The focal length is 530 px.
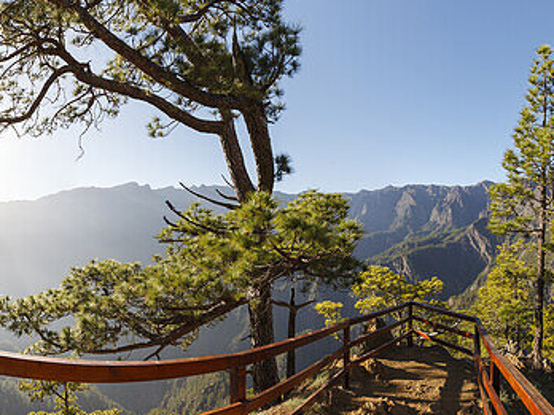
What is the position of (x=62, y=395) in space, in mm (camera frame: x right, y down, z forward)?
(-8160, 6933, 18027)

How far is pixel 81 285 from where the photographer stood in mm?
10107

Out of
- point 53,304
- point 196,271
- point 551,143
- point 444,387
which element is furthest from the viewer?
point 551,143

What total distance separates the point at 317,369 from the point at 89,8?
576 cm

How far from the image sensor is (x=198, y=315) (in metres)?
8.58

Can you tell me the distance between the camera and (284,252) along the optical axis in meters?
7.37

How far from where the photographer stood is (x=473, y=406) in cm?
589

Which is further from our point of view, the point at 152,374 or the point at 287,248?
the point at 287,248

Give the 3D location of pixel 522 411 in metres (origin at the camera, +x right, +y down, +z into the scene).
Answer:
(2.45, 2.24, 6.60)

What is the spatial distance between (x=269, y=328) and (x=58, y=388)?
1289cm

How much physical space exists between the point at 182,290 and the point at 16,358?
6.37 metres

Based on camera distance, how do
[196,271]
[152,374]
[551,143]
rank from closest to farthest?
[152,374] < [196,271] < [551,143]

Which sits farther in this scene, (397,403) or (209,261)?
(209,261)

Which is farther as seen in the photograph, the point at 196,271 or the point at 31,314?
the point at 31,314

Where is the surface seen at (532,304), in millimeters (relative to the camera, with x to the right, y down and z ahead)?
(13704, 5841, 36104)

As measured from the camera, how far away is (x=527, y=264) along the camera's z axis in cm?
3067

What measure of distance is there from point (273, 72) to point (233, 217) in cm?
213

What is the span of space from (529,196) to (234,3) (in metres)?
20.5

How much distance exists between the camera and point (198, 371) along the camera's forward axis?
292 cm

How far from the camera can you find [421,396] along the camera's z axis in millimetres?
6207

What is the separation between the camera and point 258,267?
298 inches

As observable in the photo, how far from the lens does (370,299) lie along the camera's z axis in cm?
2299

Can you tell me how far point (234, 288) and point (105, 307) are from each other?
2.39 m
